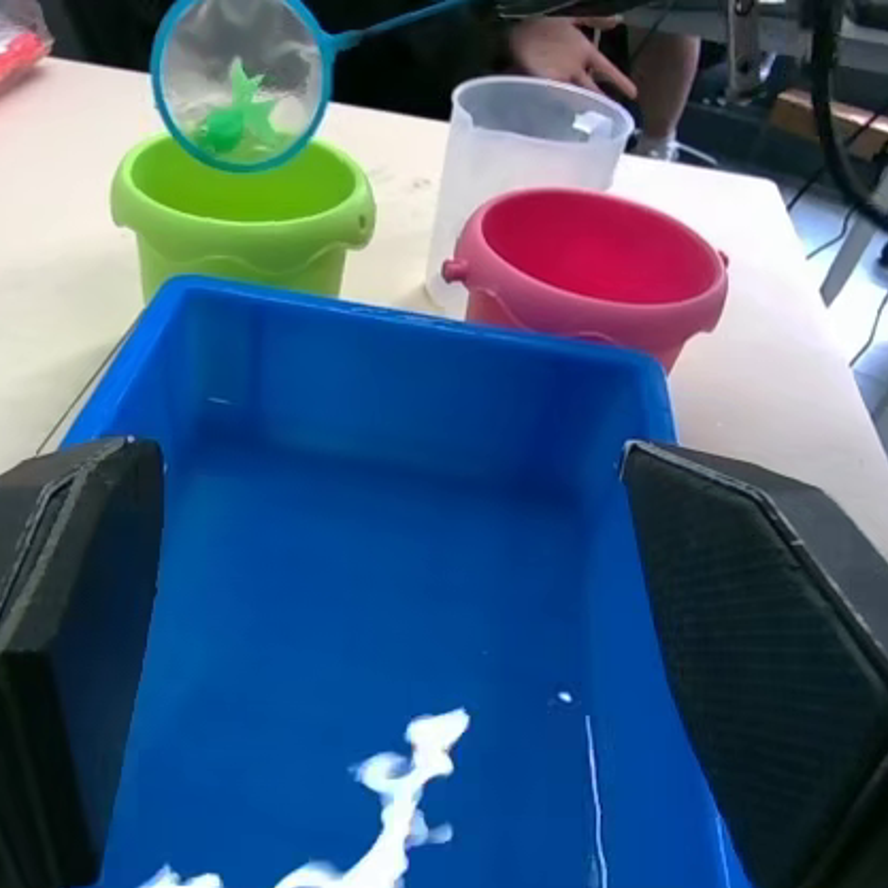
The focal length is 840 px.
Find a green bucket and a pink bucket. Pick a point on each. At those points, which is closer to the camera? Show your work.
Green bucket: at (284, 224), depth: about 31.2 cm
Pink bucket: at (539, 233), depth: about 37.7 cm
Comparison: 31.2 < 37.7
Closer: green bucket
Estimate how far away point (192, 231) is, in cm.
30.7
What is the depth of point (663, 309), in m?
0.305
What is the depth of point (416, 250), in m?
0.502
